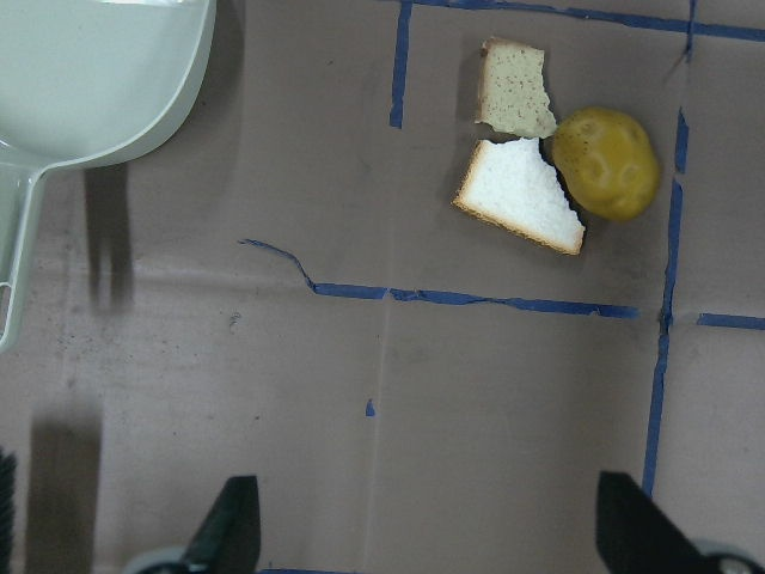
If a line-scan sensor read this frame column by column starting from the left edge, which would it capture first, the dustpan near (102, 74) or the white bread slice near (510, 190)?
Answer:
The dustpan
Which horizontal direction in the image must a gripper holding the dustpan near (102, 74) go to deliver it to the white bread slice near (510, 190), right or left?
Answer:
Right
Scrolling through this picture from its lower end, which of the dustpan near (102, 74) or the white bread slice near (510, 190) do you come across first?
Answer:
The white bread slice
